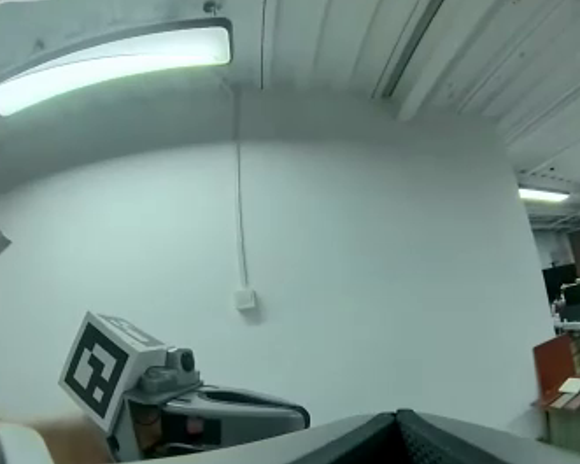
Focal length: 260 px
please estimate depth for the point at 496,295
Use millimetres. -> The point at 496,295 sits 1228 millimetres from the camera.
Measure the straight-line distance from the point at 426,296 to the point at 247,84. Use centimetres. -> The straight-line distance between the point at 426,296 and the point at 247,84 is 161.7 centimetres.
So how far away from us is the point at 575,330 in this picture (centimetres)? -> The estimated depth of the point at 575,330 from the camera is 207.3 centimetres.
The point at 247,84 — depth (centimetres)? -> The point at 247,84 is at a depth of 163.1 centimetres.
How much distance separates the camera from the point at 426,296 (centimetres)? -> The point at 426,296 is at a depth of 121.8 centimetres.
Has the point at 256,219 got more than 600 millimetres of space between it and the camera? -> yes
